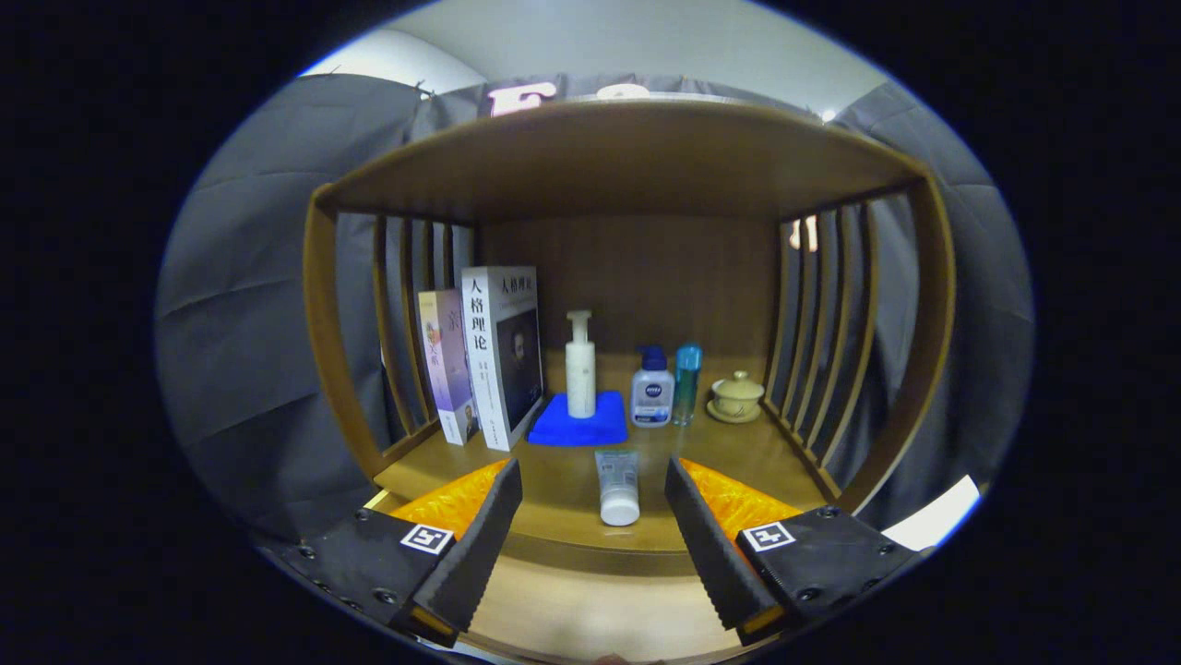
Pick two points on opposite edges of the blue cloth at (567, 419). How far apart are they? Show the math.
True size ≈ 12.6 cm
Opposite edges: (537, 421), (624, 417)
Apparent size = sqrt((624 - 537)^2 + (421 - 417)^2) = 87 px
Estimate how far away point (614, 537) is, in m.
0.224
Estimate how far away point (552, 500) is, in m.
0.278
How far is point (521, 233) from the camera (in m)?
0.486
